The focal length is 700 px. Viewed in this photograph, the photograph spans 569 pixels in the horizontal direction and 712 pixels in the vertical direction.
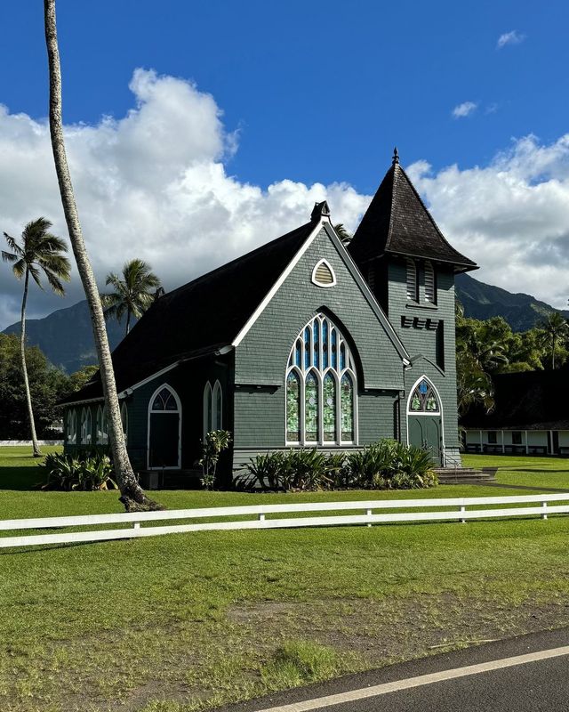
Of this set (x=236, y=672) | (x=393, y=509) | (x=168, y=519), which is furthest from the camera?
(x=393, y=509)

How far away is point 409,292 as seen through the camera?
101 feet

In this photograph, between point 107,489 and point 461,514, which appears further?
point 107,489

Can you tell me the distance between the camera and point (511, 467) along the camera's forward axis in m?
39.8

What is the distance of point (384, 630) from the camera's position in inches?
289

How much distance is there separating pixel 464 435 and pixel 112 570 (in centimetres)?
5802

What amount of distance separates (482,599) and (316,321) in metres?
17.8

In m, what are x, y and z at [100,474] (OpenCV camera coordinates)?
(-6.04, 3.89, 22.77)

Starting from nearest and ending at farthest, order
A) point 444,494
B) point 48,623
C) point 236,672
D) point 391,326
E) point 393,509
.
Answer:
point 236,672, point 48,623, point 393,509, point 444,494, point 391,326

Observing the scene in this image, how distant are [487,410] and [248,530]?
169 ft

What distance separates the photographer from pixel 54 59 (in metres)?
16.2

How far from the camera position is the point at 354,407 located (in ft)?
86.2

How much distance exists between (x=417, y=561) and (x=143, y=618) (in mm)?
5049

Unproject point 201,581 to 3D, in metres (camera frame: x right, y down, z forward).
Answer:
(-1.16, 3.15, 9.72)

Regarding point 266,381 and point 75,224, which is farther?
point 266,381

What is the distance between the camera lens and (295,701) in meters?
5.44

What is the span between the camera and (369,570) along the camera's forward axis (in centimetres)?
1045

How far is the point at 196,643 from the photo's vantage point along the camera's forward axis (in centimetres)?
691

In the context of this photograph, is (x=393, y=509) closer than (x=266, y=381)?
Yes

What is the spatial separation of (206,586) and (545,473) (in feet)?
97.2

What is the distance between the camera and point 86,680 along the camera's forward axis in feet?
19.3

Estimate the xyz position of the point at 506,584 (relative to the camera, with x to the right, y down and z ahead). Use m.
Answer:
(3.05, 3.13, 9.55)

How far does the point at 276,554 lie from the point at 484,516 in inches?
270
